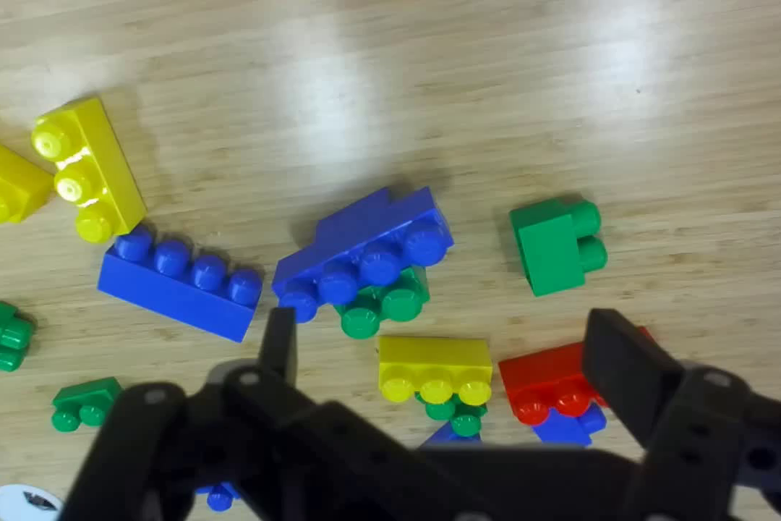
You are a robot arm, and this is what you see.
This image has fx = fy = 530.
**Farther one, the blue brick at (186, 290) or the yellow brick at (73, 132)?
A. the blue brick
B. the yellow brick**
A. the blue brick

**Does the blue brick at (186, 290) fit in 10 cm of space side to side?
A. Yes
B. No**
A. Yes

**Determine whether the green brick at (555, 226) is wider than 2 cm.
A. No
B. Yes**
B. Yes

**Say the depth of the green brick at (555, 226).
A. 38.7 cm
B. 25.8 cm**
A. 38.7 cm

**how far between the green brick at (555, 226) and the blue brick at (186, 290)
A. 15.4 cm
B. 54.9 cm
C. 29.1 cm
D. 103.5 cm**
C. 29.1 cm

